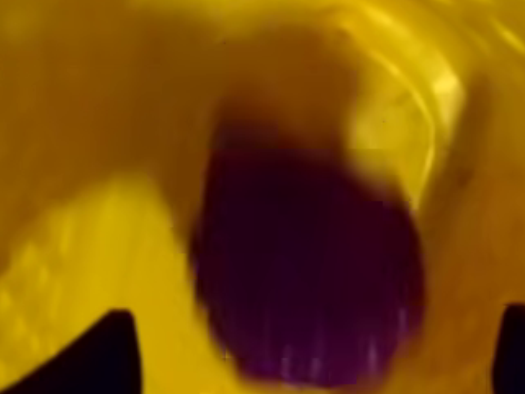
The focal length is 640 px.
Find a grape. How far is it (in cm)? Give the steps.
Location: (305, 277)
Opposite edges: (295, 384), (320, 158)
Size in the image = √((320 − 295)² + (384 − 158)²) = 227 px
Physical size ≈ 7.8 cm
Depth = focal length × physical size ÷ size in the image = 640 × 7.8 ÷ 227 = 22.0 cm
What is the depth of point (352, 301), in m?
0.20
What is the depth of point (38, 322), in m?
0.21
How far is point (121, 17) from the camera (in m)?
0.20
